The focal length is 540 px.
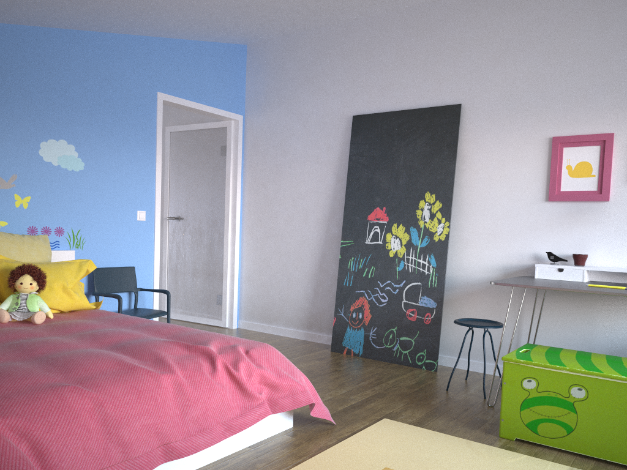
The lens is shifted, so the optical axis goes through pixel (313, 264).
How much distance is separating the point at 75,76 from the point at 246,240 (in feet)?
7.03

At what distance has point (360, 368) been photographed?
4.06 meters

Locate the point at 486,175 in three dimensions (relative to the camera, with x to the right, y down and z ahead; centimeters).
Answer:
(128, -66, 401)

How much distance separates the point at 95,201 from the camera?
415 cm

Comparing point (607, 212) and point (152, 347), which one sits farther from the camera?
point (607, 212)

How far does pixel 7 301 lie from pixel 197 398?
4.74 ft

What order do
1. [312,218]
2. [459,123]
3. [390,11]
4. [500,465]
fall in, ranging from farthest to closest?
[312,218], [390,11], [459,123], [500,465]

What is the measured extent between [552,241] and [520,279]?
0.52m

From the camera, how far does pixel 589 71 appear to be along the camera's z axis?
142 inches

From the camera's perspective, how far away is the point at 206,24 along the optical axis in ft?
13.7

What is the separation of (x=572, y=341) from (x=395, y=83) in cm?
239

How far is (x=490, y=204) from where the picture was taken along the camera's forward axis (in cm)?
400

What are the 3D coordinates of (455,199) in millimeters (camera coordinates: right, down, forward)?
(1092, -503, 4158)

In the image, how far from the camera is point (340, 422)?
9.50 feet

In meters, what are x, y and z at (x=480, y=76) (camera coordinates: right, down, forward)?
(1.24, -1.40, 4.02)

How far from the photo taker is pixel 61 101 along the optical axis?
153 inches

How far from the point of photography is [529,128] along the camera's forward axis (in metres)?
3.83

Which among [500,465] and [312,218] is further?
[312,218]

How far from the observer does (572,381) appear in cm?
255

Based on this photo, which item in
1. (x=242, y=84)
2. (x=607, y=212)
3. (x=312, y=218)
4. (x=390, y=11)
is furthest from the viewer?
(x=242, y=84)

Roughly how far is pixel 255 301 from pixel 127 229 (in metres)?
1.52

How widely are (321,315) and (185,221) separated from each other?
6.17 feet

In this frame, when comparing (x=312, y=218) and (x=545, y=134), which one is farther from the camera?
(x=312, y=218)
